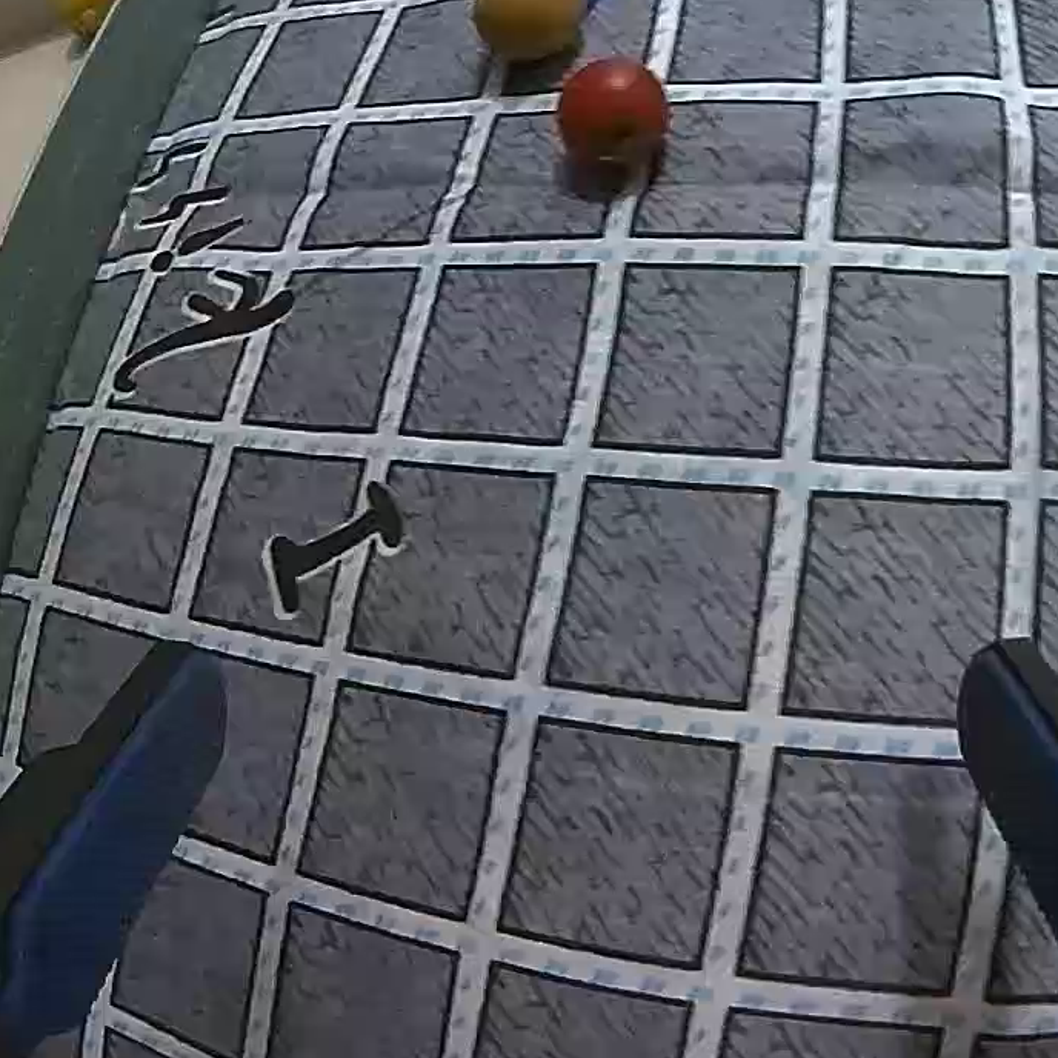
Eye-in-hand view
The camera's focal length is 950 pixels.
> How wide does the hand have to open to take the red fruit @ <615, 114>? Use a full sentence.
The width of the red fruit @ <615, 114> is 21 mm.
> What distance separates the red fruit @ <615, 114> from the camera? Use a full sentence.
The distance from the camera to the red fruit @ <615, 114> is 178 mm.
